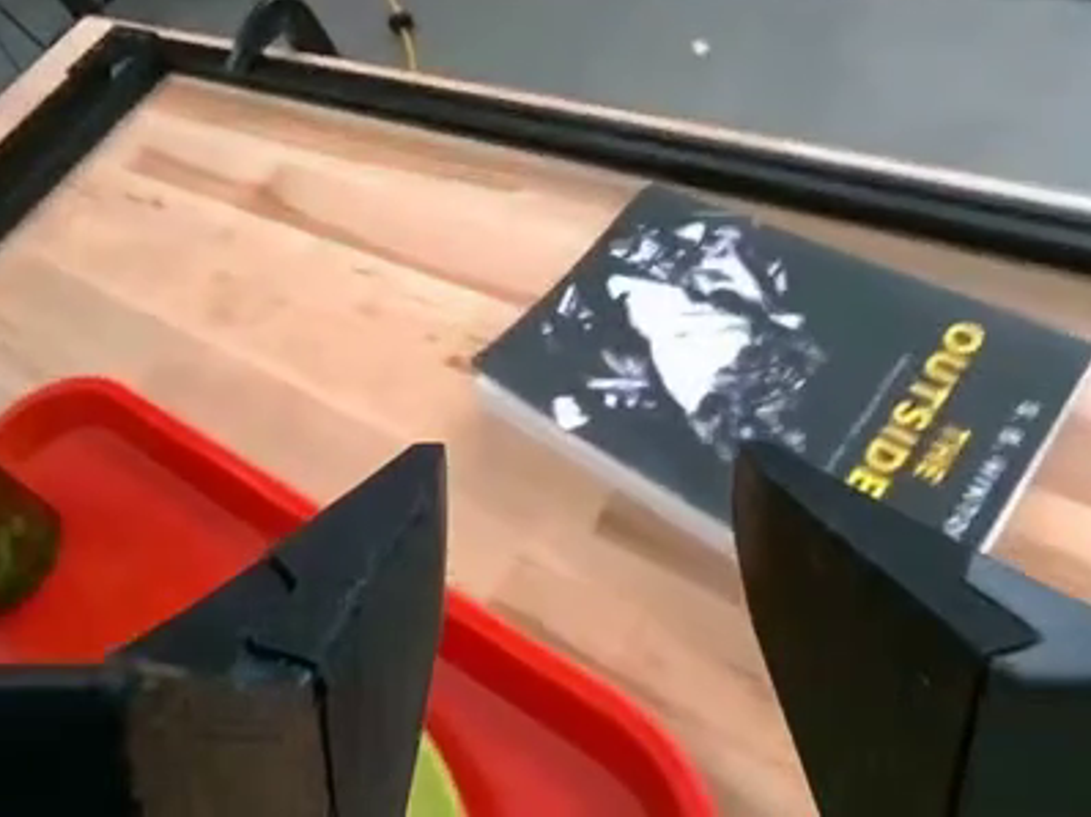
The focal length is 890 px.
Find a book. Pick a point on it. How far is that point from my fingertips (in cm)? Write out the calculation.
Where the fingertips would meet: pixel (602, 478), depth ≈ 10.9 cm
Book: pixel (788, 366), depth ≈ 36.3 cm
Forward = object depth − fingertip depth = 36.3 − 10.9 = 25.4 cm
Right of the fingertips ≈ 10.1 cm
Down from the fingertips ≈ -0.3 cm
Distance = √(forward² + right² + down²) = √(25.4² + 10.1² + (-0.3)²) = 27.3 cm
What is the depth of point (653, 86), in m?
1.83
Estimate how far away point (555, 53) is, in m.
2.00
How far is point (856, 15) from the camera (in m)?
1.77
